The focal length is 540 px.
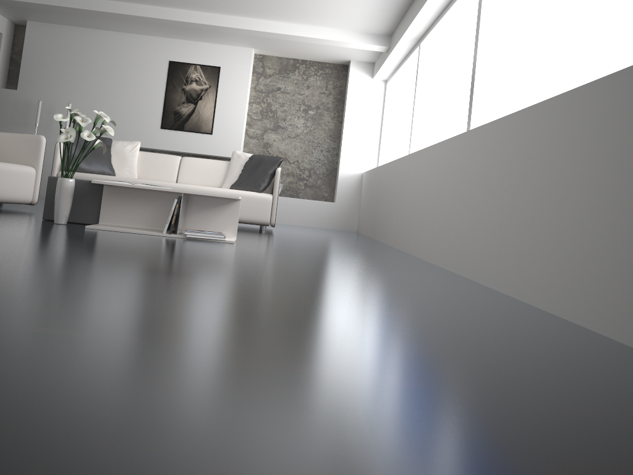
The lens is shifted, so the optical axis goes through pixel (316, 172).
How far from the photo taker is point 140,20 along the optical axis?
6.75 meters

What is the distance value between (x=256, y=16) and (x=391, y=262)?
4.09 metres

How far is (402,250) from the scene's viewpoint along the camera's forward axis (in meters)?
4.80

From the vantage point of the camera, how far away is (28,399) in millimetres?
757

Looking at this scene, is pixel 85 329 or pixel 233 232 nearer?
pixel 85 329

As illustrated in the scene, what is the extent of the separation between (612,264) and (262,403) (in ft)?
4.49

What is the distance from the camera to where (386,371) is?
1.08 meters

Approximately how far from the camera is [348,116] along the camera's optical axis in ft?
26.2

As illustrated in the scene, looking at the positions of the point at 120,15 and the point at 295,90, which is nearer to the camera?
the point at 120,15

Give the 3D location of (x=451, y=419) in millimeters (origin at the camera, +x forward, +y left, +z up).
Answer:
(859, -213, -389)

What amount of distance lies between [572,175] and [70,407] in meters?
1.87

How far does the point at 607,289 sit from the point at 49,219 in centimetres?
352

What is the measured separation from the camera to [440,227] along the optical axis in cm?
370

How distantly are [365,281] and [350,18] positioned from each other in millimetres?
4455

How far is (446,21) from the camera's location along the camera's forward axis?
5232mm

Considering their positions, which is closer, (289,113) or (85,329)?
(85,329)

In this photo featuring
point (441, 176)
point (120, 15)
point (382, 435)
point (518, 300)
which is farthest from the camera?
point (120, 15)

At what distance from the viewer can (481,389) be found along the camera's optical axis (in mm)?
1027

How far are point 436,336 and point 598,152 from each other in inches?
37.1

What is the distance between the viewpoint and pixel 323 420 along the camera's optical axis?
795 mm

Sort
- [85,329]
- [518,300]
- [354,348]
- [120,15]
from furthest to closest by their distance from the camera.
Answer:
[120,15] → [518,300] → [354,348] → [85,329]

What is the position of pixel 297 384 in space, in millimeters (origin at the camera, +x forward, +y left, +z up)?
(943, 34, -368)

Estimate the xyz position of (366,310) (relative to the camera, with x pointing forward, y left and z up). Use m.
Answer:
(1.73, -0.16, -0.44)
